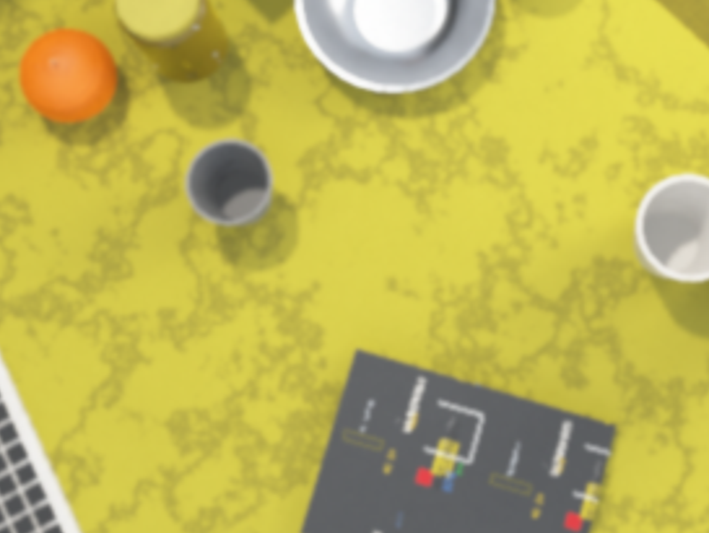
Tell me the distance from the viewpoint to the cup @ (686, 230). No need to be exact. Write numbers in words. one thousand one hundred two millimetres
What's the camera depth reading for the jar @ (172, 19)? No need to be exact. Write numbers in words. one thousand nine millimetres
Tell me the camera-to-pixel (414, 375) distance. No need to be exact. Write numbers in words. one thousand ninety-two millimetres
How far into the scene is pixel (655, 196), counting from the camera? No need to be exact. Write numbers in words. one thousand twenty-nine millimetres
